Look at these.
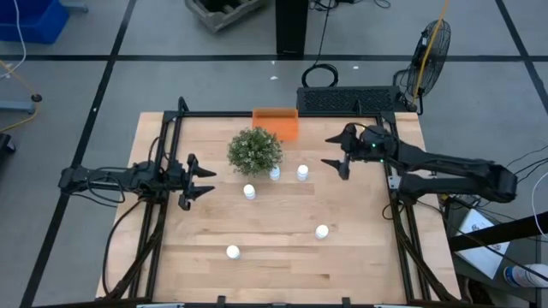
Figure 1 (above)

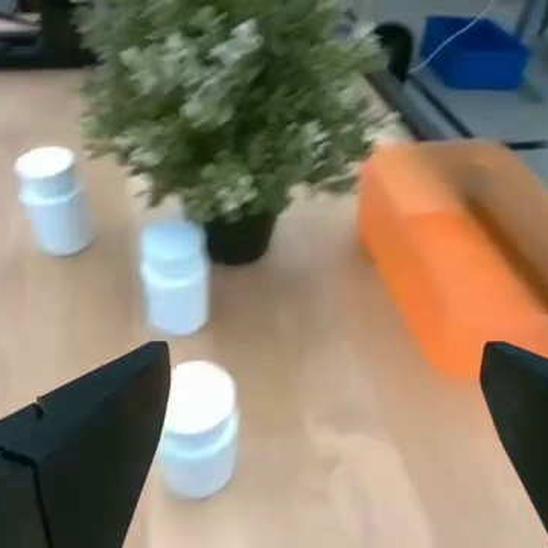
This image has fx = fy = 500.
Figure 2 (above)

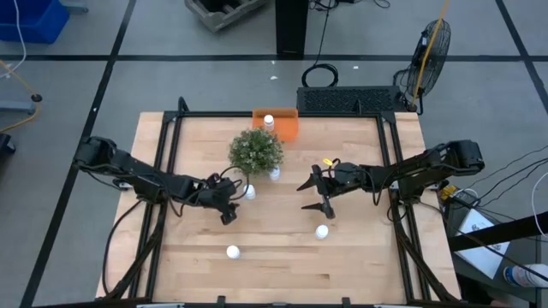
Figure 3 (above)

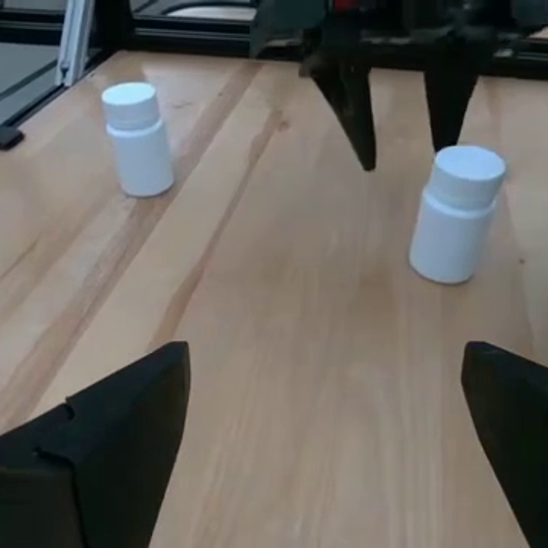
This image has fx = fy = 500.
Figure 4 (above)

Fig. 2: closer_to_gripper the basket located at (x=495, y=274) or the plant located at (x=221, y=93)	The plant
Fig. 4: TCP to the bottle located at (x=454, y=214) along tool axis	6.2 inches
